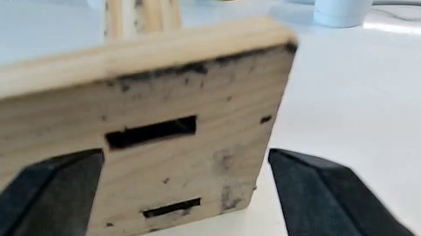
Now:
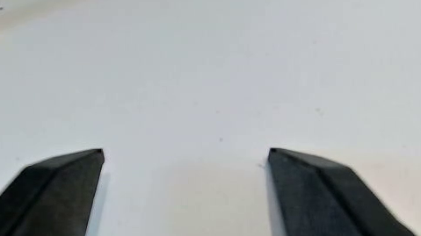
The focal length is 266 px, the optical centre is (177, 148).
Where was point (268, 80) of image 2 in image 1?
hidden
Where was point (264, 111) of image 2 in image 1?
hidden
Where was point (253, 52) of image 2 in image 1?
hidden
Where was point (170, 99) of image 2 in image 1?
hidden
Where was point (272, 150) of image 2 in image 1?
on the gripper
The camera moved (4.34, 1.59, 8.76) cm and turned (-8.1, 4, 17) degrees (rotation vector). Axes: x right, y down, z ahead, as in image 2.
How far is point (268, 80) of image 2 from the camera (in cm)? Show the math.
Same point in image 1: hidden, so can't triangulate
Depth ≈ 12.5 cm
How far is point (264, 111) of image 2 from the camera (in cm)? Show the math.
Same point in image 1: hidden, so can't triangulate
Depth ≈ 11.6 cm
